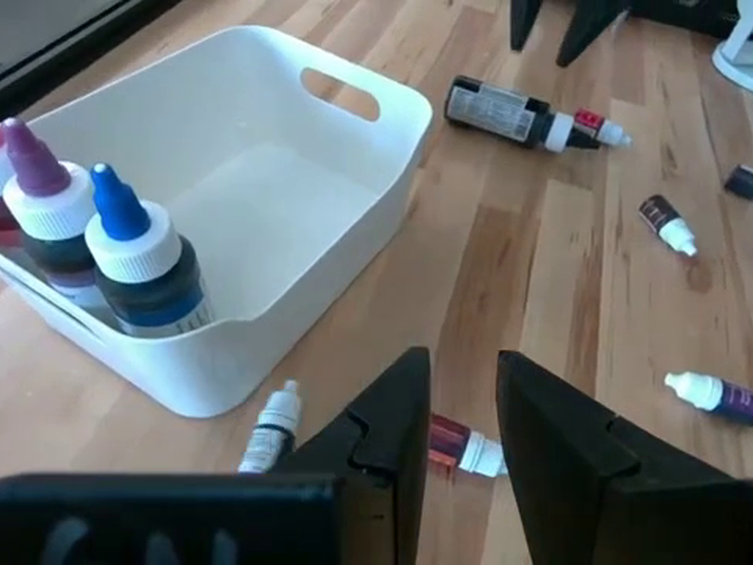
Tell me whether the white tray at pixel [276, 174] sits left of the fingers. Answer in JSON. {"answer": true}
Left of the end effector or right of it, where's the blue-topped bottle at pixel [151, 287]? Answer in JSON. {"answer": "left"}
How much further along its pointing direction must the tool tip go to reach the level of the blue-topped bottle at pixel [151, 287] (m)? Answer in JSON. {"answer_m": 0.070}
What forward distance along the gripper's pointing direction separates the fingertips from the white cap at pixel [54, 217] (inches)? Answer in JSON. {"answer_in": 3.0}
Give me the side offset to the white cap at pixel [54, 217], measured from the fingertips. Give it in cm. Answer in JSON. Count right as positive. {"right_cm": -14.0}
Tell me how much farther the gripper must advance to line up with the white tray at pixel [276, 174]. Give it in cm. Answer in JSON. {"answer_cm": 24.7}
